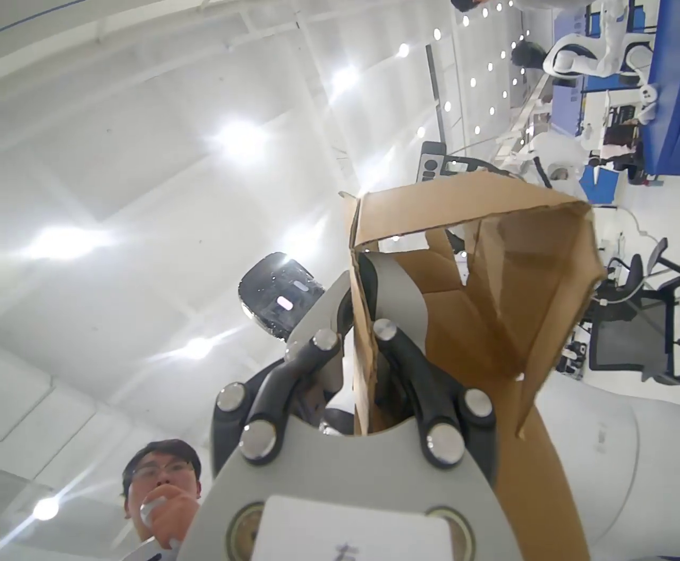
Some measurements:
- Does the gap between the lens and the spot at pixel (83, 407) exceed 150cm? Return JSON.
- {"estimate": true}
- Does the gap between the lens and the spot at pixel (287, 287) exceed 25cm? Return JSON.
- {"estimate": true}
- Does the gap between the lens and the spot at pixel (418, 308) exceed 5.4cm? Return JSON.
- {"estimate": true}
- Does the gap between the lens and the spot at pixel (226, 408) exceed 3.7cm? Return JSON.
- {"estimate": true}
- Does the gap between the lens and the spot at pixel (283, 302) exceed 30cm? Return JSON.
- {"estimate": true}
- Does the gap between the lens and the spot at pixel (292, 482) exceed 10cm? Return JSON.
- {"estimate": false}
